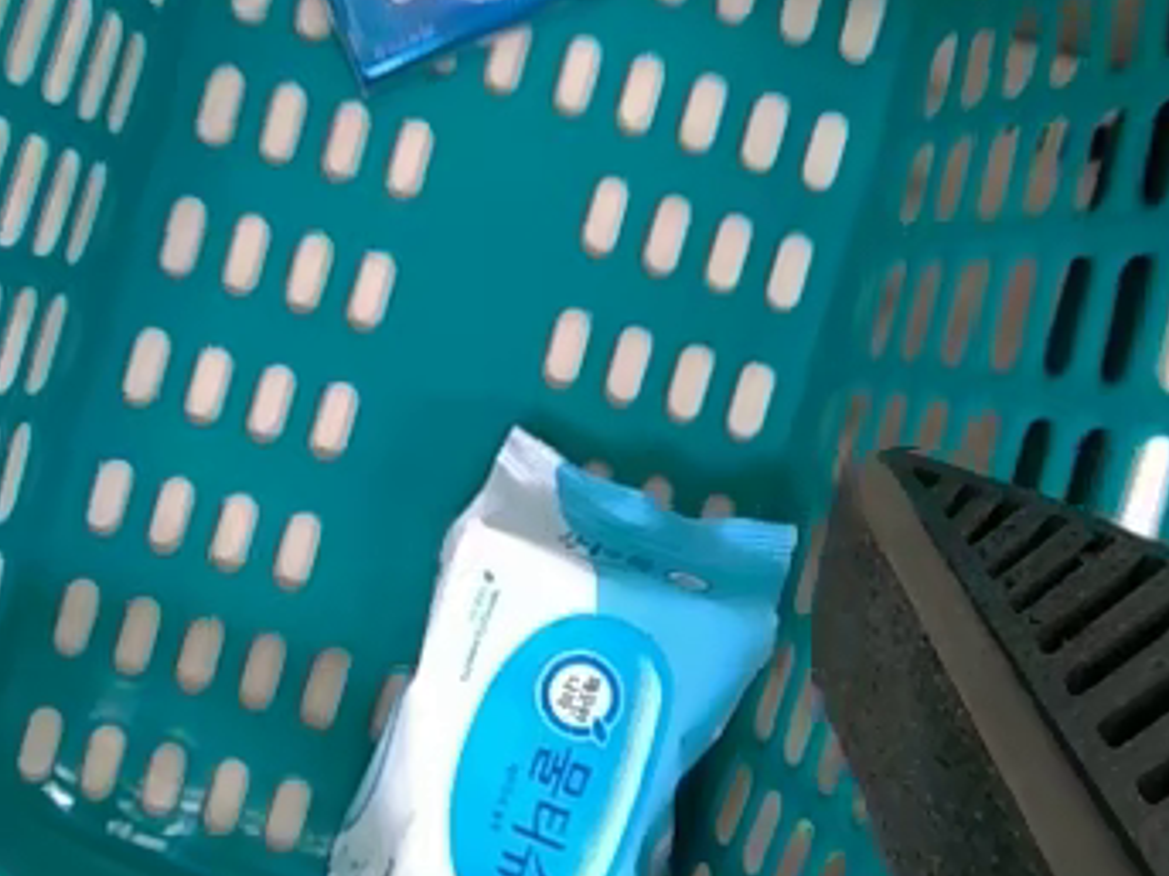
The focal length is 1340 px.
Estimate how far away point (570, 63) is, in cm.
35.4
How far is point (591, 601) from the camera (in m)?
0.317
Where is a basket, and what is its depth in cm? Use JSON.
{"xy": [1000, 124], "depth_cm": 30.2}
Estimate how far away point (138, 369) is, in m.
0.358
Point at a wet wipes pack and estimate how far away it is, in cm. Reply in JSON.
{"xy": [601, 618], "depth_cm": 31.6}
